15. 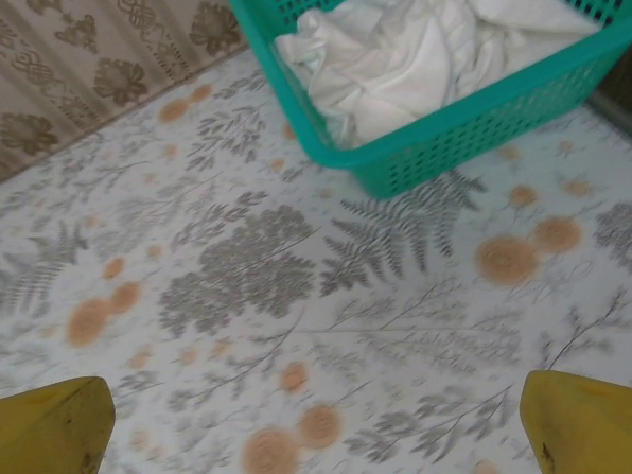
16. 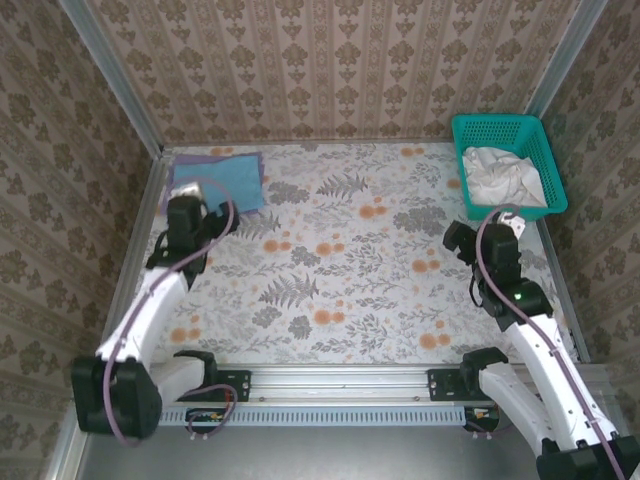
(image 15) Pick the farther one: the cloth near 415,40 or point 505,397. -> The cloth near 415,40
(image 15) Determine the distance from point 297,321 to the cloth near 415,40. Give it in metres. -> 0.247m
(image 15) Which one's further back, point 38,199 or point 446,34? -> Point 38,199
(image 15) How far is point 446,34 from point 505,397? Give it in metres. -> 0.281m
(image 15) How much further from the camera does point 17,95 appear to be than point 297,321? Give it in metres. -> 0.174m
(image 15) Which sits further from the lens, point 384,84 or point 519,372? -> Point 384,84
